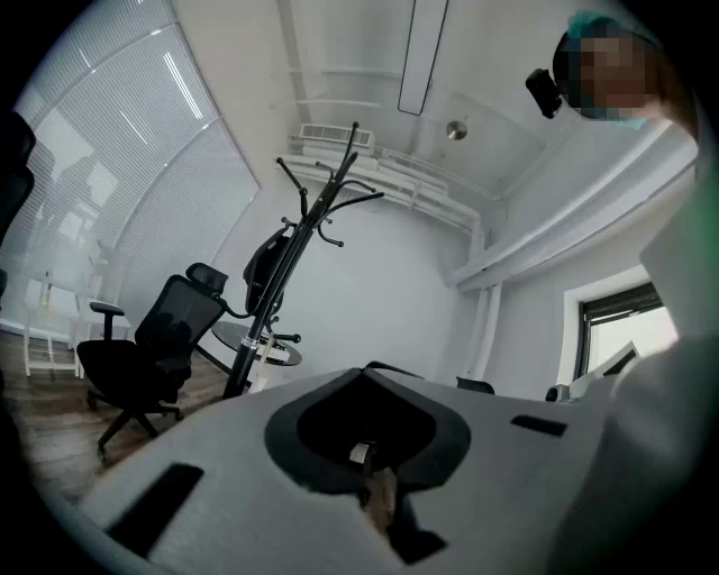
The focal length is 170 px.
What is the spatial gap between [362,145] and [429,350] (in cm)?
232.8

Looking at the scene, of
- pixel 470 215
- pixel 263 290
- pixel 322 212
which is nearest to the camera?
pixel 263 290

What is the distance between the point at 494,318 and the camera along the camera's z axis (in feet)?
4.27

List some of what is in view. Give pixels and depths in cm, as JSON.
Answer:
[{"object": "black backpack", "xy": [264, 277], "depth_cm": 43.0}]

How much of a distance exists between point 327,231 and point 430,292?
57.68 inches

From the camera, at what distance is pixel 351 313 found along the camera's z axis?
1.78 metres

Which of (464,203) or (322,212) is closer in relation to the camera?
(322,212)

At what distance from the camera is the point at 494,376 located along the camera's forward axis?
1.14m

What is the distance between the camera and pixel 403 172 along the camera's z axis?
1.76m

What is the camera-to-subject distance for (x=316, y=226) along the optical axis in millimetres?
479

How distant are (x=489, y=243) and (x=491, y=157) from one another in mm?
1010

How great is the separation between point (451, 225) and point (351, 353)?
1.91m

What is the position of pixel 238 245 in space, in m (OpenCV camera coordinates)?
(-1.620, -0.536, 1.952)

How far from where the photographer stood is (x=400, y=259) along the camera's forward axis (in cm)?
195.8

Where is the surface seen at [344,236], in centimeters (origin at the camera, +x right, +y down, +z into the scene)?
(-19.9, -61.6, 206.8)

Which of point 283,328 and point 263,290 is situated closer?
point 263,290

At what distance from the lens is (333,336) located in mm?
1716

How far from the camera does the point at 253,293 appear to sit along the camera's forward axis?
0.39 meters
